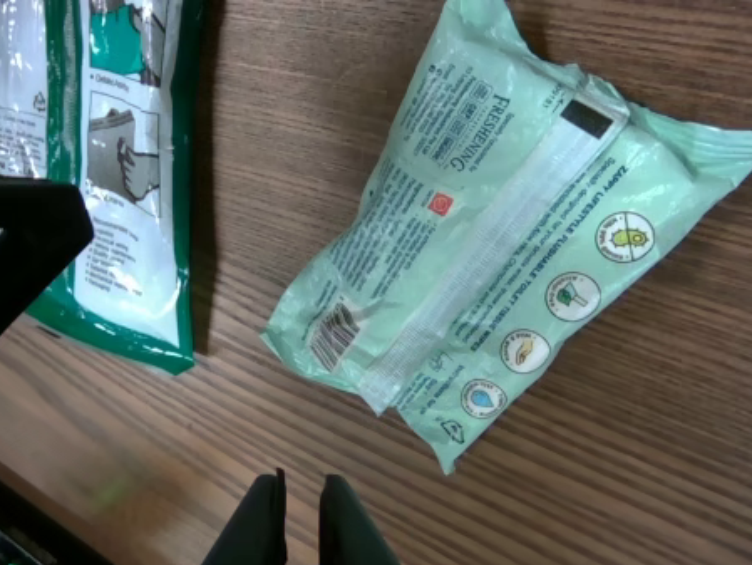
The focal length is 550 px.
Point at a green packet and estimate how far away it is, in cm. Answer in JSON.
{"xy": [543, 185], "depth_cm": 13.3}
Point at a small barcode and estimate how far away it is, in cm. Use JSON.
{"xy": [337, 329], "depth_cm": 17.6}
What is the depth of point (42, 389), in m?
0.322
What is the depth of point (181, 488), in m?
0.283
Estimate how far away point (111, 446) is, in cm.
30.4
